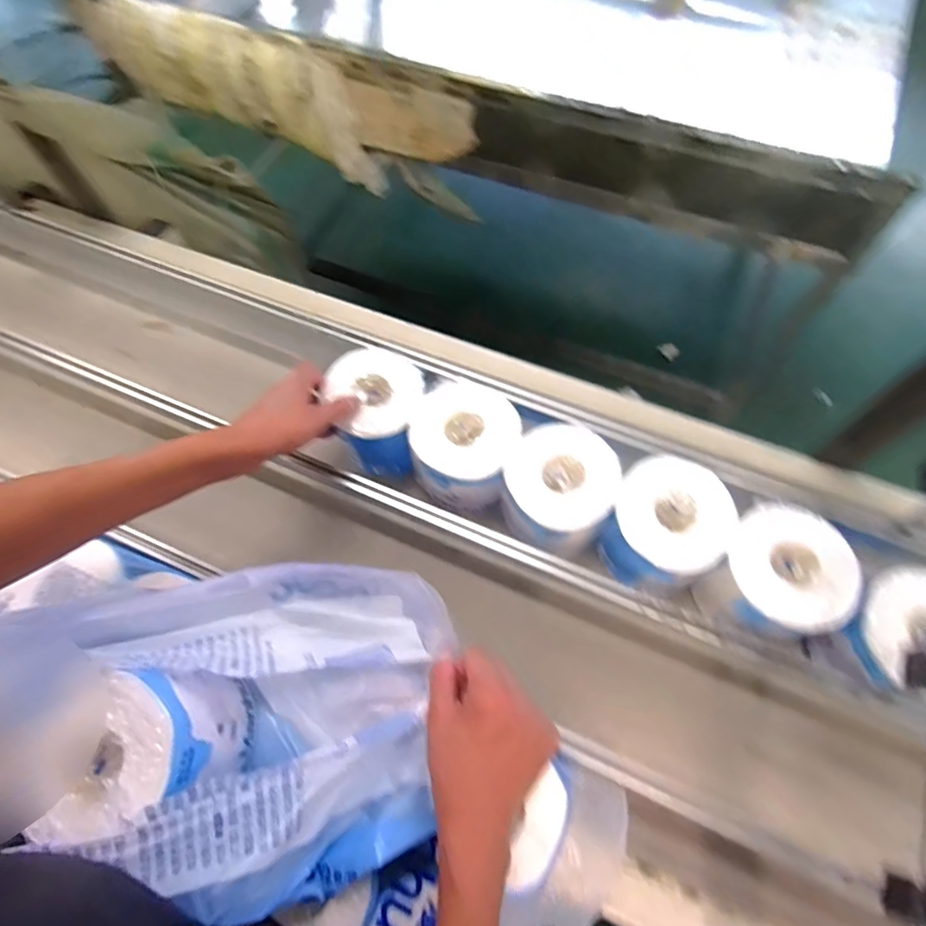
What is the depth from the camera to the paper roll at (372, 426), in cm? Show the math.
Opposite edges: (374, 346), (374, 475)
Actual size across the view ≈ 15.3 cm
Apparent size = 475 − 346 = 129 px
Focal length ≈ 540 px
Distance from the camera = focal length × actual size ÷ apparent size = 540 × 15.3 ÷ 129 = 64.0 cm
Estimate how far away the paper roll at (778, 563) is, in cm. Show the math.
Opposite edges: (692, 589), (863, 588)
Actual size across the view ≈ 16.7 cm
Apparent size = √((863 − 692)² + (589 − 588)²) = 171 px
Distance from the camera = focal length × actual size ÷ apparent size = 540 × 16.7 ÷ 171 = 52.7 cm
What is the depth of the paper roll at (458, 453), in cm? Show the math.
Opposite edges: (462, 379), (462, 511)
Actual size across the view ≈ 14.8 cm
Apparent size = 511 − 379 = 132 px
Distance from the camera = focal length × actual size ÷ apparent size = 540 × 14.8 ÷ 132 = 60.5 cm
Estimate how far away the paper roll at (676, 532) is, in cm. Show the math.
Opposite edges: (694, 462), (639, 588)
Actual size across the view ≈ 14.3 cm
Apparent size = √((694 − 639)² + (588 − 462)²) = 137 px
Distance from the camera = focal length × actual size ÷ apparent size = 540 × 14.3 ÷ 137 = 56.4 cm
